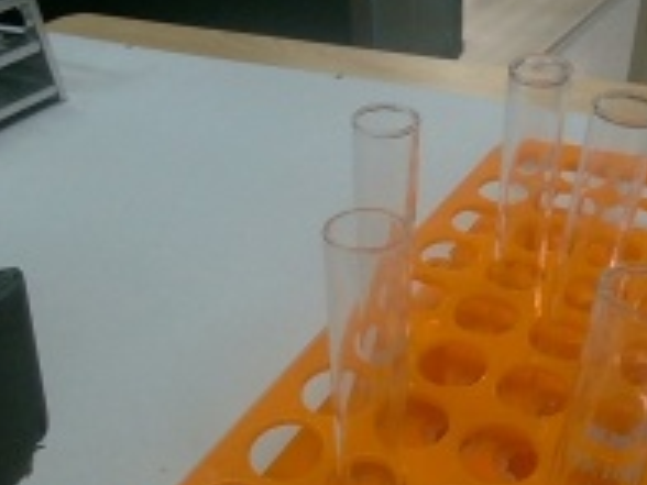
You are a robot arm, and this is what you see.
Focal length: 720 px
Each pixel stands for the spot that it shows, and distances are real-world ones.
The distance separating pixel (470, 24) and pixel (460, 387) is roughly 269.6 cm.
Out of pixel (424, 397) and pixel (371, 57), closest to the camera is pixel (424, 397).
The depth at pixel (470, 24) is 269.1 cm.
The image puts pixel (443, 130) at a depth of 41.4 cm.
